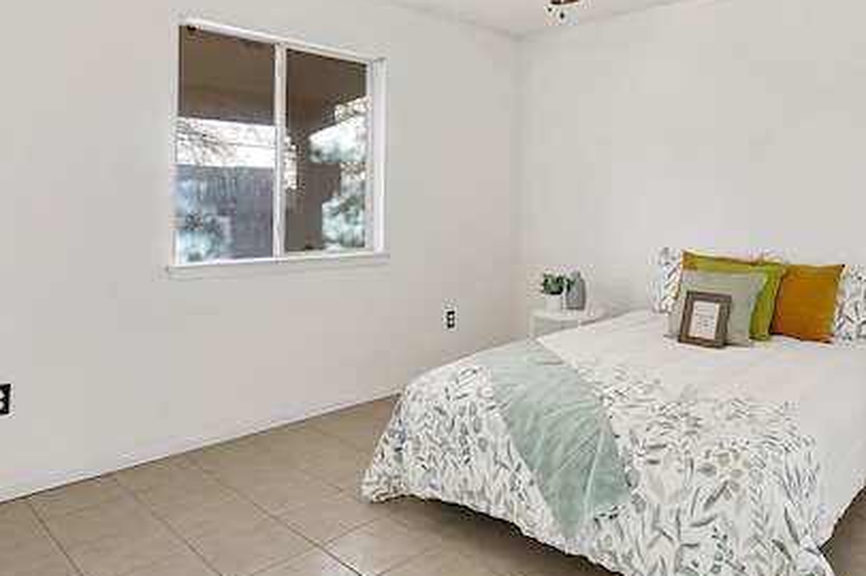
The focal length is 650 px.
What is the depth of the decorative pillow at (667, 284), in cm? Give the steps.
Endpoints: (672, 249), (663, 313)
True size ≈ 37.9 cm
Size in pixels = √((672 - 663)² + (313 - 249)²) = 65 px
Depth = focal length × true size / size in pixels = 650 × 37.9 / 65 = 379.0 cm
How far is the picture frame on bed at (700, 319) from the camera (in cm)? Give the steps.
Endpoints: (707, 292), (701, 346)
True size ≈ 25.3 cm
Size in pixels = √((707 - 701)² + (346 - 292)²) = 54 px
Depth = focal length × true size / size in pixels = 650 × 25.3 / 54 = 304.5 cm
